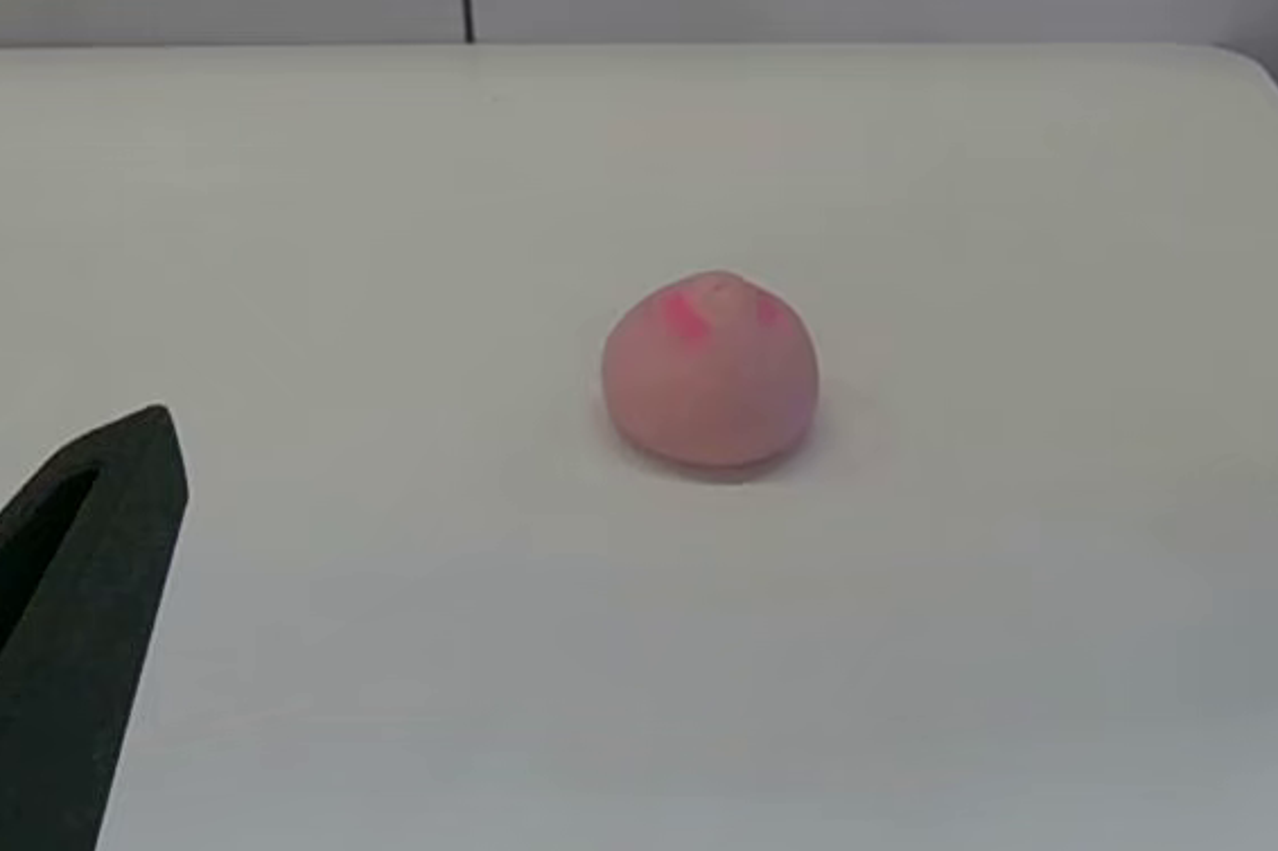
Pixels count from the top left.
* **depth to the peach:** 15.8 inches
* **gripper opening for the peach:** 2.4 inches
